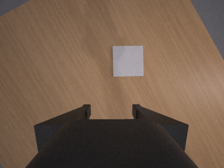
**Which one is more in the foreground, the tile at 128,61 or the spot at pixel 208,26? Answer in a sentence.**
Between the tile at 128,61 and the spot at pixel 208,26, the one more in the foreground is the tile at 128,61.

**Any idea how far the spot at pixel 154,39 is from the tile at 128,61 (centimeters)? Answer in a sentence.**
As the crow flies, the spot at pixel 154,39 to the tile at 128,61 is 11.5 centimeters.

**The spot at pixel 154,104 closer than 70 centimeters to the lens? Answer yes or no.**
yes

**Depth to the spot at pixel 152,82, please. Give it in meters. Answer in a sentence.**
The z-distance from the camera to the spot at pixel 152,82 is 0.308 meters.

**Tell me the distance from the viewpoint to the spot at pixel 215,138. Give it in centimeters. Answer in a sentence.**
The depth of the spot at pixel 215,138 is 31.2 centimeters.

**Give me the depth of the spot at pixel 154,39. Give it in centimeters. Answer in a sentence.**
The depth of the spot at pixel 154,39 is 30.8 centimeters.

